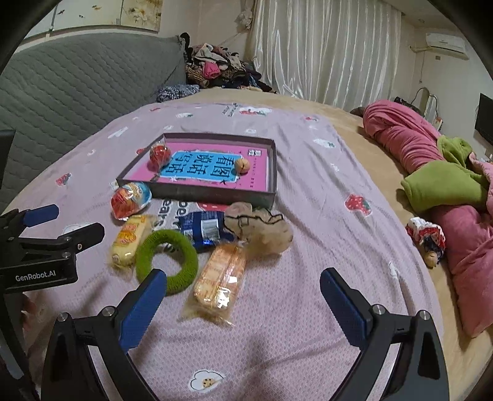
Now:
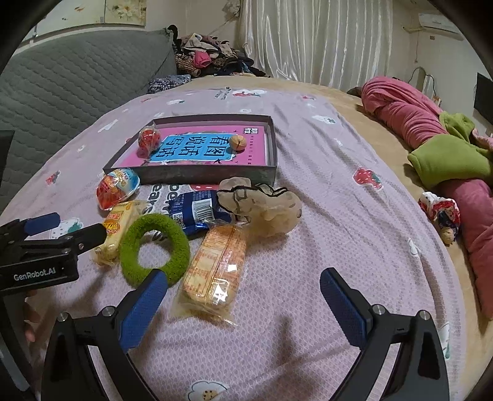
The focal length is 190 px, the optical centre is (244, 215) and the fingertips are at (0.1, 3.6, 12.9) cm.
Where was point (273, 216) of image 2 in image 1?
[269, 240]
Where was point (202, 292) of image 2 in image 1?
[209, 297]
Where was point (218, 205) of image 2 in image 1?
[223, 226]
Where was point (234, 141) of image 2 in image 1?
[239, 164]
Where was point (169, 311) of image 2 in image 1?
[178, 311]
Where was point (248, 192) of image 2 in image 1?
[250, 220]
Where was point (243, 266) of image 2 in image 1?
[242, 279]
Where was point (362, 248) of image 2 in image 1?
[345, 269]
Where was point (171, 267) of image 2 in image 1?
[182, 276]
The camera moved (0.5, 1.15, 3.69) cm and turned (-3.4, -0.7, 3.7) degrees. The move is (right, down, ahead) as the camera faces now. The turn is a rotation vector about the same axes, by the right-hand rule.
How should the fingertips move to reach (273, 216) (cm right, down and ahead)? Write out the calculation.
Match in image 1: (269, 240)
Lens distortion: small
Without the rotation = (269, 240) rotated by (3.4, 0.7, -3.7) degrees = (272, 227)
Disparity in y = 227 - 216 = 11 px
Pixels from centre = 227 - 215 = 12 px
Depth = (focal length * move down - pixels from centre * move ahead) / disparity = (190 * 1.15 - 12 * 3.69) / 11 = (218.5 - 44.28) / 11 = 174.22 / 11 = 15.8 cm
Right of the camera = (x - centre x) * depth / focal length = (273 - 244) * 15.8 / 190 = 2.4 cm
Down from the camera = (y - centre y) * depth / focal length = (216 - 215) * 15.8 / 190 = 0.1 cm
From the fingertips = (right, down, depth) - fingertips = (2.4, 0.1, 15.8) - (0.1, 3.6, 12.9) = (2.3, -3.5, 2.9) cm
Would closing now pinch that exact spot? no
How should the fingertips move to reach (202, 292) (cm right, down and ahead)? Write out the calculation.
Match in image 1: (209, 297)
Lens distortion: small
Without the rotation = (209, 297) rotated by (3.4, 0.7, -3.7) degrees = (217, 286)
Disparity in x = 217 - 202 = 15 px
Pixels from centre = 217 - 244 = -27 px
Depth = (focal length * move right - pixels from centre * move ahead) / disparity = (190 * 0.5 - (-27) * 3.69) / 15 = (95 - (-99.63)) / 15 = 194.63 / 15 = 13.0 cm
Right of the camera ≈ -3.1 cm
Down from the camera ≈ 5.7 cm
From the fingertips = (right, down, depth) - fingertips = (-3.1, 5.7, 13.0) - (0.1, 3.6, 12.9) = (-3.2, 2.1, 0.1) cm
Would closing now pinch that exact spot? no
